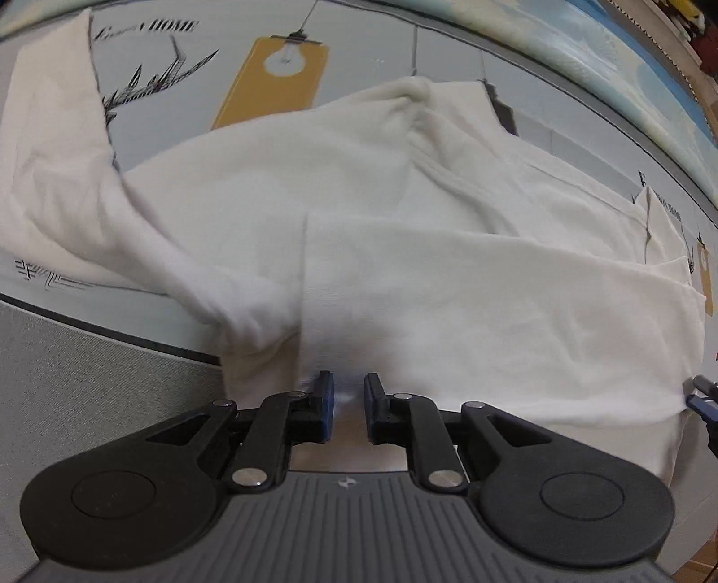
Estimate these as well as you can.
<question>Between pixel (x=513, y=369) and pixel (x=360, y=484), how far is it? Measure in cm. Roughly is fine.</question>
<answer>~14 centimeters</answer>
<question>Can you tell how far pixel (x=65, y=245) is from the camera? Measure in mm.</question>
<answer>~148 millimeters</answer>
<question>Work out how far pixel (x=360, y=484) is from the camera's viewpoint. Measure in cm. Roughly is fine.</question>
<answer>~6 centimeters</answer>
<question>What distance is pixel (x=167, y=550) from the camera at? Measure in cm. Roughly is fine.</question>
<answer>~4 centimeters</answer>
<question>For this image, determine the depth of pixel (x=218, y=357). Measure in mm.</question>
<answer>~162 millimeters</answer>
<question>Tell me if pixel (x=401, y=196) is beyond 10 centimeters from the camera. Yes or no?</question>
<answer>yes</answer>
